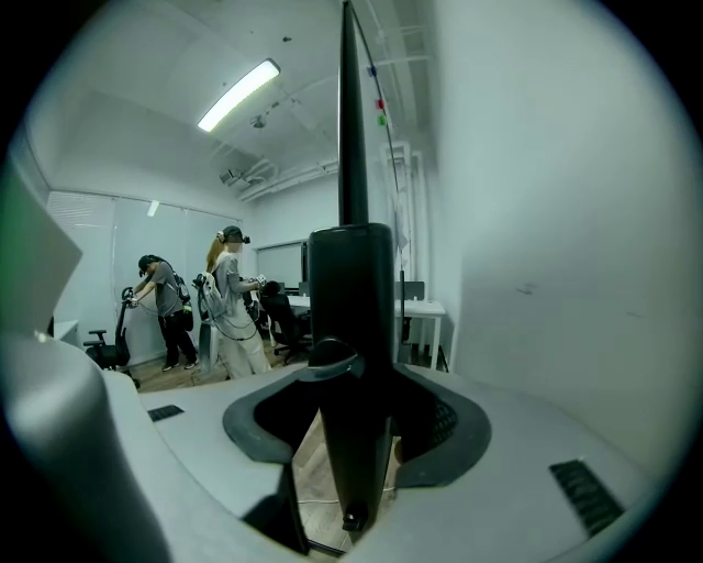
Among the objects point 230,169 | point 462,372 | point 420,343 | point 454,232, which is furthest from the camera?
point 230,169

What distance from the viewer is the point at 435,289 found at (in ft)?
7.234

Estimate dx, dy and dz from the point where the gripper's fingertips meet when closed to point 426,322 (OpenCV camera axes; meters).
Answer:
(0.991, 0.512, 1.986)

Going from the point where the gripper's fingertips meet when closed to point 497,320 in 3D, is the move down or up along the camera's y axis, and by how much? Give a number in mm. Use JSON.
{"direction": "down", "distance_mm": 146}

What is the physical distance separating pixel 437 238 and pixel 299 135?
2.990 meters

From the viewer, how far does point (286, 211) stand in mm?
3077

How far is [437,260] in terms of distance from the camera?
2.180 metres

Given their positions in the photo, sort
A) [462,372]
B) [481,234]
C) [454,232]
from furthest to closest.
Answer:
1. [454,232]
2. [462,372]
3. [481,234]

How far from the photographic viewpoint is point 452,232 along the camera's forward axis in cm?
166.1

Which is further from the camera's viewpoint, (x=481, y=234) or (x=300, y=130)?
(x=300, y=130)

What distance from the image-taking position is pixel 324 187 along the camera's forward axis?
2.759 m

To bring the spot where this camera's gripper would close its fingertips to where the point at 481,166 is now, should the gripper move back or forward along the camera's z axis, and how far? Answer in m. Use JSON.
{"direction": "forward", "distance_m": 0.583}

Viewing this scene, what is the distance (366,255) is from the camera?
0.230 feet

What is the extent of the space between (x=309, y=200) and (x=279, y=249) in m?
1.163

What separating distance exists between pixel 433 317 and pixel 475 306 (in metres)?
0.573

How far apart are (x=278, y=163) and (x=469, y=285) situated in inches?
157.84

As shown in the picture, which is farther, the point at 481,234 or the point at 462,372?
the point at 462,372

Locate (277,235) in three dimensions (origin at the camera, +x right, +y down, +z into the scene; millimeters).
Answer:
(-1563, -921, 3166)

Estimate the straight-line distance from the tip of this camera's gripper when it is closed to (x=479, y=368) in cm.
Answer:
114.9

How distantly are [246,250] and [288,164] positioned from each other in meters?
2.066

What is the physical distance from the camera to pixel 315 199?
2.828 meters

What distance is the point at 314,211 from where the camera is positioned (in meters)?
2.842

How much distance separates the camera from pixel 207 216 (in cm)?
244.3

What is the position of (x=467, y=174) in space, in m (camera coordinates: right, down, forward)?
(0.825, -0.773, 0.942)

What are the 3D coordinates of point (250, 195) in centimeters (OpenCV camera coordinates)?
(-216.0, -180.4, 294.5)

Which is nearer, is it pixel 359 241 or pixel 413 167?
pixel 359 241

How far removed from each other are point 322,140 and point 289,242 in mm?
2044
